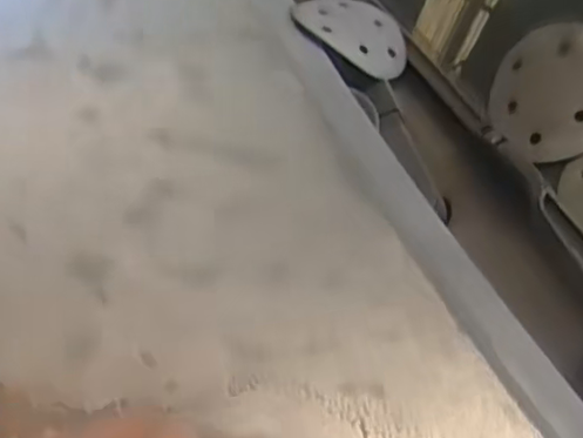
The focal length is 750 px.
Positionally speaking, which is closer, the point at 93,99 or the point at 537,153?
the point at 93,99

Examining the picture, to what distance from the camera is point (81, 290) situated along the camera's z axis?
441 mm

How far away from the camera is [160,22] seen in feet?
2.15

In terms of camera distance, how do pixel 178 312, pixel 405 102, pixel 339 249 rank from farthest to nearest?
1. pixel 405 102
2. pixel 339 249
3. pixel 178 312

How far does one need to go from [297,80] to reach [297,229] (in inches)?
6.80

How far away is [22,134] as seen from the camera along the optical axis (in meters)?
0.53

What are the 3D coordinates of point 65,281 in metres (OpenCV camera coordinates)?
(-0.136, 0.037, 0.444)

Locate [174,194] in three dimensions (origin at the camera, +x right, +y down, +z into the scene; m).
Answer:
(-0.079, -0.017, 0.502)

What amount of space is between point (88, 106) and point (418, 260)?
0.27 meters

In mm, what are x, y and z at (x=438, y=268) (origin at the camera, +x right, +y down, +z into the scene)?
(94, 32, 481)

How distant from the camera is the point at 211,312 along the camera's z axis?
1.440ft

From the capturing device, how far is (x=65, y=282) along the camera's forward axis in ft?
1.46

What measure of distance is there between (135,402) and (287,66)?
1.089ft

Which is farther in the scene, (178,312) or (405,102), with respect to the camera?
(405,102)

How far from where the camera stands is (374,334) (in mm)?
440

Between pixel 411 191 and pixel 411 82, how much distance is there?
229mm

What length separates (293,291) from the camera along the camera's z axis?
456 millimetres

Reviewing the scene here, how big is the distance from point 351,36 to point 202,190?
0.874 ft

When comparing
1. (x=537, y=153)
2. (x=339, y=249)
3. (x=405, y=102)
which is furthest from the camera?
(x=405, y=102)

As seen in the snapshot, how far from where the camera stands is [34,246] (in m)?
0.46

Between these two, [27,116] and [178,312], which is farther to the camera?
[27,116]

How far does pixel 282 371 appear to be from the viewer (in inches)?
16.51

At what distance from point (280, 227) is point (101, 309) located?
128mm
